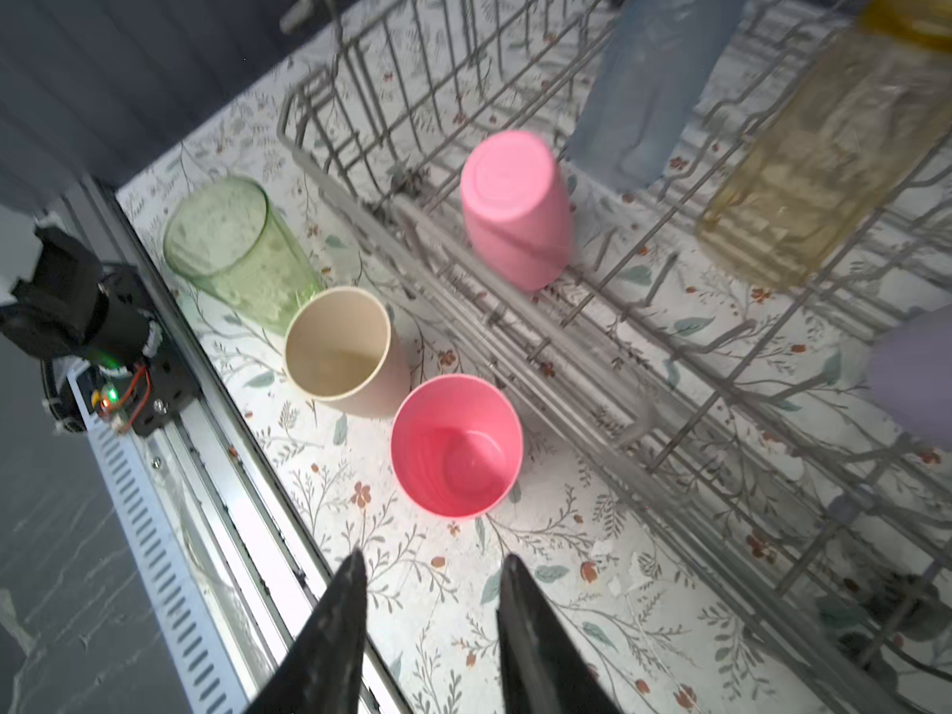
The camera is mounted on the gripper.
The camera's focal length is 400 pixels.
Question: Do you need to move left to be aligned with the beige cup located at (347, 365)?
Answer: yes

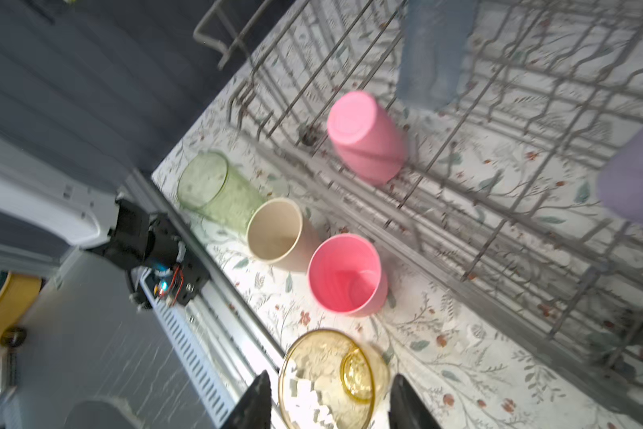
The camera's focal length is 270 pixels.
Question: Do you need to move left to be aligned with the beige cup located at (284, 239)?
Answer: yes

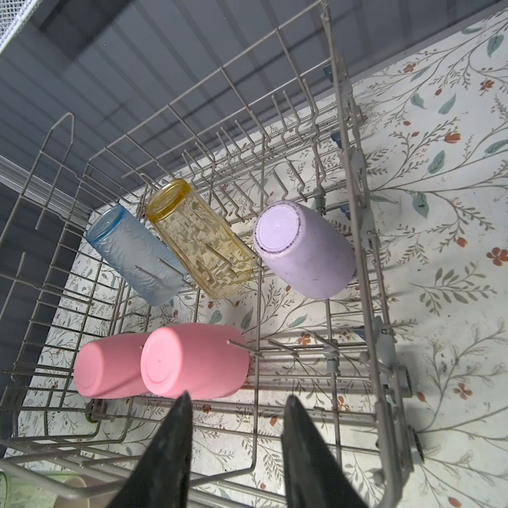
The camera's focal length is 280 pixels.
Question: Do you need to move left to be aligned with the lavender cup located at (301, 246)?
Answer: no

